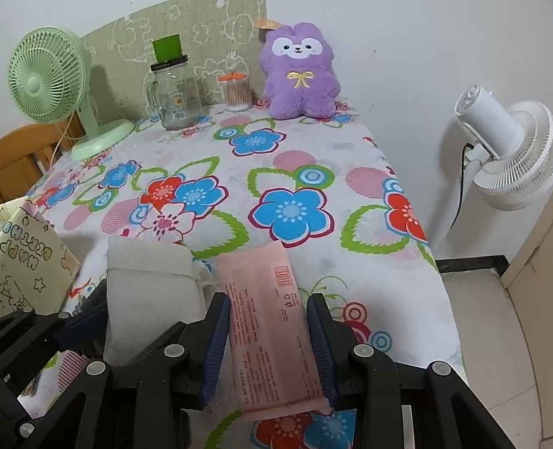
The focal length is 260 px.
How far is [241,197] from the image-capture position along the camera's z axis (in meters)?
0.277

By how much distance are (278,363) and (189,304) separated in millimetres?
76

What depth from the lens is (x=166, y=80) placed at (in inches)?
15.66

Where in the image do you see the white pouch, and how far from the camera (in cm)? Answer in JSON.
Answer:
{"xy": [151, 283], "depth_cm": 14.8}

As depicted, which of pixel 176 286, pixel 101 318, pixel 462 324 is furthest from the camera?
pixel 462 324

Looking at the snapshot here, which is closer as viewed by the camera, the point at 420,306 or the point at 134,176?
the point at 420,306

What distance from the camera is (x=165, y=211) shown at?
27.4cm

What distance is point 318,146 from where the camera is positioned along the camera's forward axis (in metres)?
0.354

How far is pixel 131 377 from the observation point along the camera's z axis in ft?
0.209

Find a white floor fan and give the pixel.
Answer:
(514, 151)

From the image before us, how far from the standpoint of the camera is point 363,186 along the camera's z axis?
0.909ft

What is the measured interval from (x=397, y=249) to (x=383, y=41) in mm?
502

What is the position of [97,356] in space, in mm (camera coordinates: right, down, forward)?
(-123, 91, 134)

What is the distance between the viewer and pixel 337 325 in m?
0.094

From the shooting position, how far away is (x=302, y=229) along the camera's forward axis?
23.5 centimetres

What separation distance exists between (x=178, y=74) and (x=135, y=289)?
415mm

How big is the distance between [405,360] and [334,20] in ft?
1.941

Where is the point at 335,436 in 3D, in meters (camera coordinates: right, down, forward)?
(0.035, 0.119, 0.111)

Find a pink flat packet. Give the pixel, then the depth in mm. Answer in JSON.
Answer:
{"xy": [266, 327], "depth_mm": 112}

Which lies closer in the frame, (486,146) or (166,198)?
(166,198)
